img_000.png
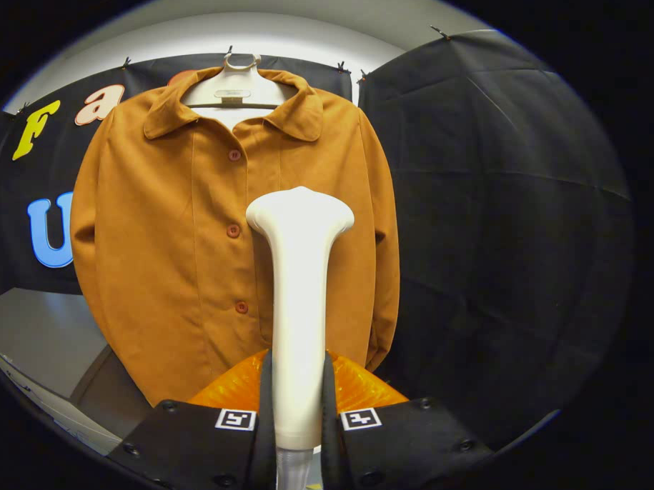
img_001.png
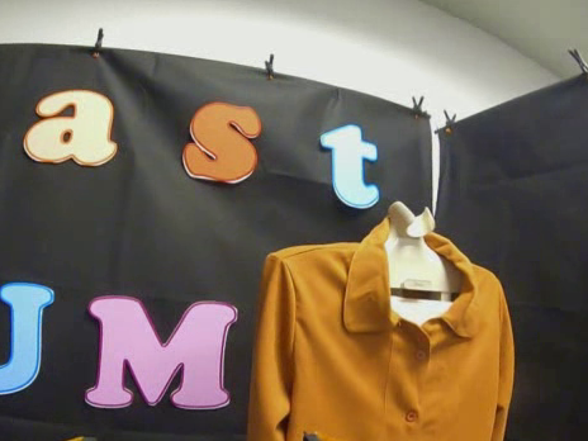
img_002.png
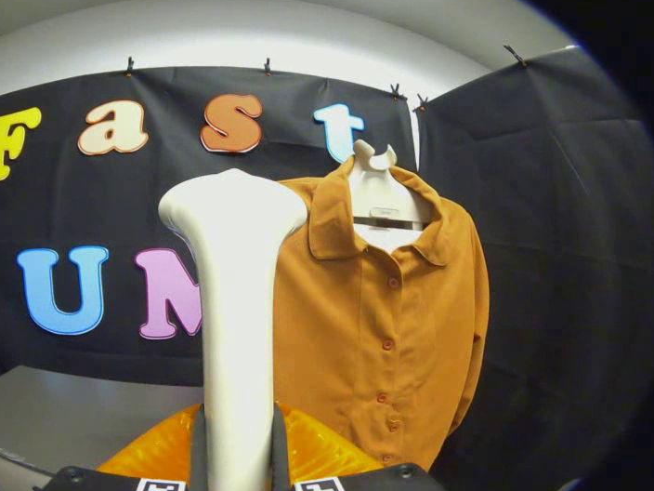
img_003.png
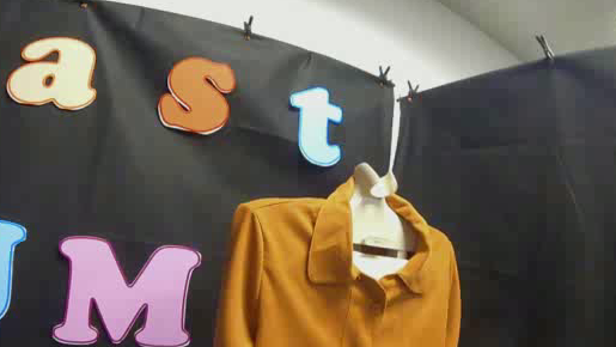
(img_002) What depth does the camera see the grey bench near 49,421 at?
approx. 10.0 inches
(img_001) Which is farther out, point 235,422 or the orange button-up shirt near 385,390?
point 235,422
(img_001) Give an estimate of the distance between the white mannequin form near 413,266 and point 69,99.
approx. 36.9 inches
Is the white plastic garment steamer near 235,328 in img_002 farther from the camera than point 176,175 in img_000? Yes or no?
no
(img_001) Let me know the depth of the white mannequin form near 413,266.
approx. 22.7 inches
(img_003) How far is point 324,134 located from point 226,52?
approx. 16.9 inches
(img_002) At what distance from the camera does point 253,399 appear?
approx. 4.2 inches
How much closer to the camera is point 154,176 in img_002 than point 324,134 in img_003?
19.0 inches
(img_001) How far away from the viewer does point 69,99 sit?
approx. 36.8 inches
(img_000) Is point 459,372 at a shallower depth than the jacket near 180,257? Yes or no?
no
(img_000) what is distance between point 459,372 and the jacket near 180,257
approx. 30.7 inches
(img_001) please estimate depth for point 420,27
approx. 66.0 inches
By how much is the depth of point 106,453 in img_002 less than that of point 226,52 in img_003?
35.5 inches
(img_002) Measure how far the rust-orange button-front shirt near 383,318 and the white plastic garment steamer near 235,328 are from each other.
approx. 12.7 inches
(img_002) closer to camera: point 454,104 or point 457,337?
point 457,337
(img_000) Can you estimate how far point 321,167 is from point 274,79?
approx. 7.8 inches
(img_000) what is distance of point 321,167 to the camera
approx. 11.4 inches
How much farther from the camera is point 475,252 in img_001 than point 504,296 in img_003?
12.0 inches
